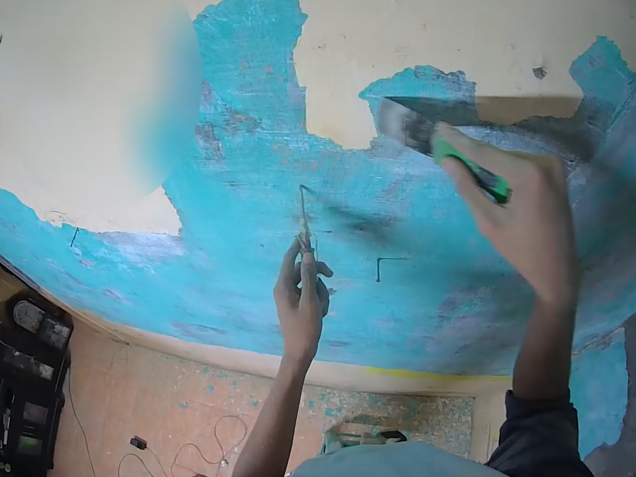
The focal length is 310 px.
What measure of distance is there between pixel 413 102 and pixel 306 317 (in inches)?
10.73

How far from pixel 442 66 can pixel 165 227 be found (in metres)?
0.548

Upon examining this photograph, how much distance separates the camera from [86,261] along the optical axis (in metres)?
0.803

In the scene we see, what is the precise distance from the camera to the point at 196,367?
6.830 ft

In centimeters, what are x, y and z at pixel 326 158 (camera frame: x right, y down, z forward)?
(1.1, -9.8, 37.2)

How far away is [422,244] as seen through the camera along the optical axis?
48.8 cm

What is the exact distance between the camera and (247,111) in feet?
1.072

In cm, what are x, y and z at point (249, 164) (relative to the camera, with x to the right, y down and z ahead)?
(-9.0, -9.9, 39.7)

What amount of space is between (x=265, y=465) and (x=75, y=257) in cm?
90.2

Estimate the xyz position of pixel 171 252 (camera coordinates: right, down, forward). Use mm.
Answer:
(-335, 28, 657)

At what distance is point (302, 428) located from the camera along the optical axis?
70.74 inches

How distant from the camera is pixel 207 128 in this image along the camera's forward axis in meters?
0.351

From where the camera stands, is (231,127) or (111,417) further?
(111,417)

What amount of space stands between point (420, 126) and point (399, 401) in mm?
2073

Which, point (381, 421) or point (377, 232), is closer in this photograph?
point (377, 232)

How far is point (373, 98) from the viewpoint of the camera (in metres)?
0.292

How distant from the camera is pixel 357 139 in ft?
1.111

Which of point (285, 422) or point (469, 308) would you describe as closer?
point (285, 422)

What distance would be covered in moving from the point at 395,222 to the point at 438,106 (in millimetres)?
205

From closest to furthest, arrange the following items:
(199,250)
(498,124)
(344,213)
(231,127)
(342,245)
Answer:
(498,124)
(231,127)
(344,213)
(342,245)
(199,250)

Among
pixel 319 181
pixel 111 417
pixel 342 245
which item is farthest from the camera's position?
pixel 111 417

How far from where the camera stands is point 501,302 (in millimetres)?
617

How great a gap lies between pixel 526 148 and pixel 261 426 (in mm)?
486
